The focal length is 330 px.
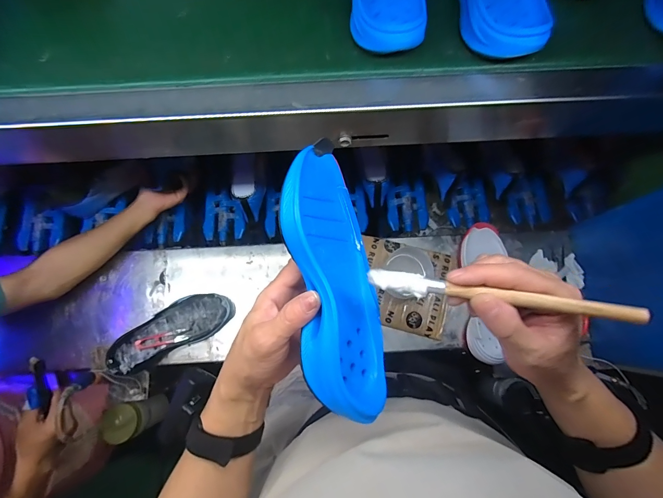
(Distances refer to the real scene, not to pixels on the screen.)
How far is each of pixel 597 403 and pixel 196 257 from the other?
0.689m

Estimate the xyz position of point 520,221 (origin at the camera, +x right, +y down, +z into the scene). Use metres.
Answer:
(0.458, -0.066, 0.797)

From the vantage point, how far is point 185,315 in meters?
0.667

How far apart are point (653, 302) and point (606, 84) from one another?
1.152 feet

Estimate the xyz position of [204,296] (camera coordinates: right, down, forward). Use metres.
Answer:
(-0.261, 0.098, 0.676)

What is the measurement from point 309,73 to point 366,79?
63 mm

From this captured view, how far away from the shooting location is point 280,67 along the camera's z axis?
1.192 feet

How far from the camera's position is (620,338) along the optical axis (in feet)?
1.983

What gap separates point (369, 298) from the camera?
0.314 m

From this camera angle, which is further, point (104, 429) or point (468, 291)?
point (104, 429)

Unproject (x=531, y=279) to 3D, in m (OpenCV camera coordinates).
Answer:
(0.145, 0.022, 0.237)

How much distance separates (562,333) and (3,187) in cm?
105.8

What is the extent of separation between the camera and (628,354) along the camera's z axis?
60.5cm

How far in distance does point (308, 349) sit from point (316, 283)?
2.12 inches

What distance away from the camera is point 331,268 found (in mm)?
297

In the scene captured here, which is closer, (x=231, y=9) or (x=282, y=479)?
(x=282, y=479)

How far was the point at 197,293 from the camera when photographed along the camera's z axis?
694mm

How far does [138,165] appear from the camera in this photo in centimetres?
66.0

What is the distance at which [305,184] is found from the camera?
11.39 inches

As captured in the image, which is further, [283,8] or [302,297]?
[283,8]

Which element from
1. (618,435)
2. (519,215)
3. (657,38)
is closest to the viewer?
(618,435)

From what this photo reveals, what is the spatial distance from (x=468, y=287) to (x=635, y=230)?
60.2cm

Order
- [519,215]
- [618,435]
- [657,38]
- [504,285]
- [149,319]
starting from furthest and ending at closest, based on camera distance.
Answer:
[519,215] → [149,319] → [657,38] → [618,435] → [504,285]
